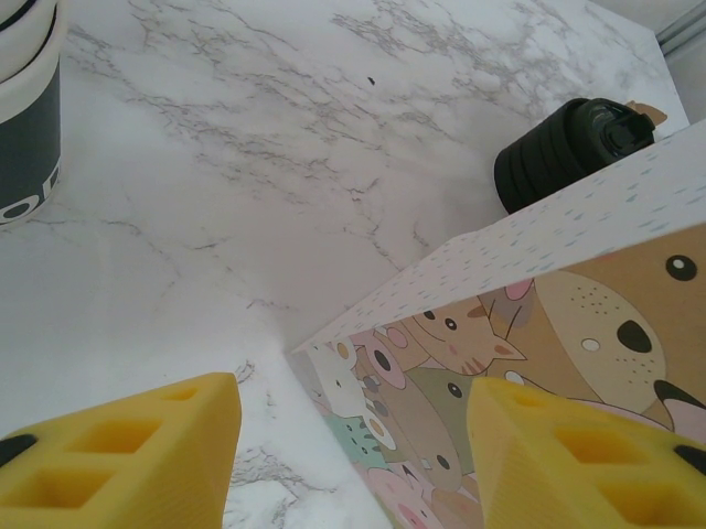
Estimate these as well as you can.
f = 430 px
The actual distance between point x=415, y=386 and the black cylinder at x=563, y=149 is close to 24.6 centimeters.
The distance from the camera to the black cylinder at x=563, y=149 comes out to 30.5 centimeters.
Of point x=680, y=262 and point x=469, y=46, the one farther from the camera is point x=469, y=46.
The distance from the camera to point x=549, y=358 comes out to 8.8 centimeters.
Comparing point x=449, y=464 and point x=280, y=462, the more distant object is point x=280, y=462.
From the lens, point x=415, y=386 is about 13.4 centimeters away.
The distance from the camera to point x=173, y=297 comes out to 22.0 centimeters.
Taking depth into account, point x=549, y=358 and point x=280, y=462 are 17.3 centimeters apart.
